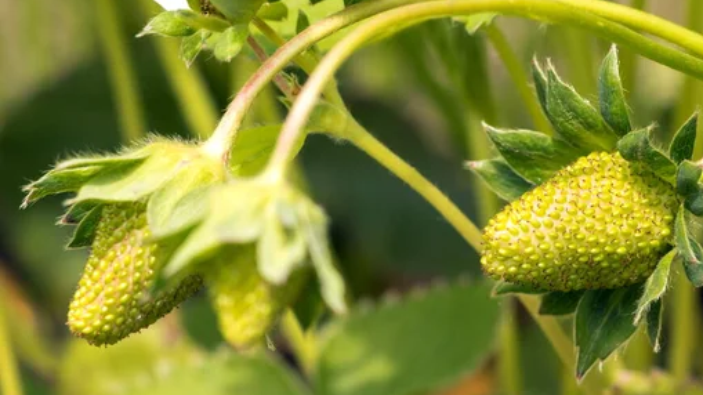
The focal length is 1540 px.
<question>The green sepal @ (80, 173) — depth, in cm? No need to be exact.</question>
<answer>roughly 16 cm</answer>
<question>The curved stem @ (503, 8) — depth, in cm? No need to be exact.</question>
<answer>roughly 15 cm</answer>
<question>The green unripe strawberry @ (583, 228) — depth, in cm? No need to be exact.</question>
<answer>roughly 16 cm</answer>
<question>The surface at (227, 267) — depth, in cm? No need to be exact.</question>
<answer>roughly 14 cm</answer>
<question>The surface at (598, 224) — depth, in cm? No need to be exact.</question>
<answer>roughly 16 cm</answer>
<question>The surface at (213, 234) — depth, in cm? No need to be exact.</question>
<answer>roughly 14 cm</answer>
